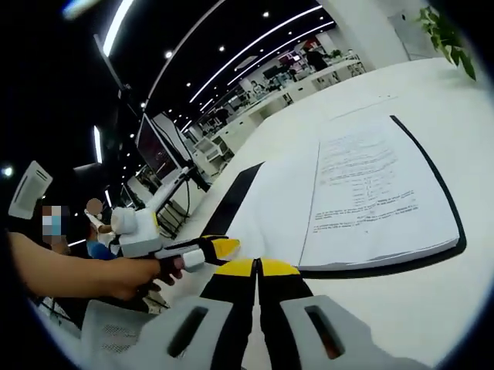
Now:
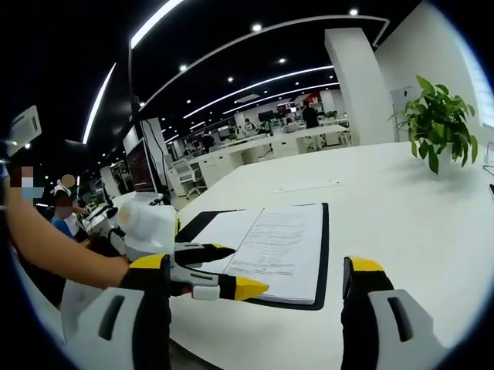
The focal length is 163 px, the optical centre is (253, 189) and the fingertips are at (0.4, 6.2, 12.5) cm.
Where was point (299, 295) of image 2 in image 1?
[442, 236]
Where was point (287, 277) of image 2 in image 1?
[413, 212]
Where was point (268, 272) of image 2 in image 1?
[382, 215]
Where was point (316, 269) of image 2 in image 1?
[440, 189]
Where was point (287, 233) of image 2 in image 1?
[371, 155]
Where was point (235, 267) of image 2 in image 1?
[323, 224]
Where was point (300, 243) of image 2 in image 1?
[399, 161]
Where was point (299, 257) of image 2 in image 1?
[412, 177]
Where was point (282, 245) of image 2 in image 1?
[377, 170]
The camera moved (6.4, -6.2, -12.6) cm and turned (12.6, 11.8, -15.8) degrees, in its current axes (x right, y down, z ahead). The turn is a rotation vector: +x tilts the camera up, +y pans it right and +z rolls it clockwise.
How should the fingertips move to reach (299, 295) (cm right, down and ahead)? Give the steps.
Same point in image 1: (442, 236)
Lens distortion: too large to triangulate
Depth ≈ 20.3 cm
Right of the camera ≈ 6.9 cm
Down from the camera ≈ 16.3 cm
From the fingertips = (right, down, depth) - fingertips = (6.9, 16.3, 20.3) - (0.4, 6.2, 12.5) = (6.5, 10.1, 7.8) cm
Between the fingers? no
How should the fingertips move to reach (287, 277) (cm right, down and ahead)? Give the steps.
Same point in image 1: (413, 212)
Lens distortion: too large to triangulate
Depth ≈ 24.4 cm
Right of the camera ≈ 5.8 cm
Down from the camera ≈ 15.0 cm
From the fingertips = (right, down, depth) - fingertips = (5.8, 15.0, 24.4) - (0.4, 6.2, 12.5) = (5.4, 8.8, 11.9) cm
Between the fingers? no
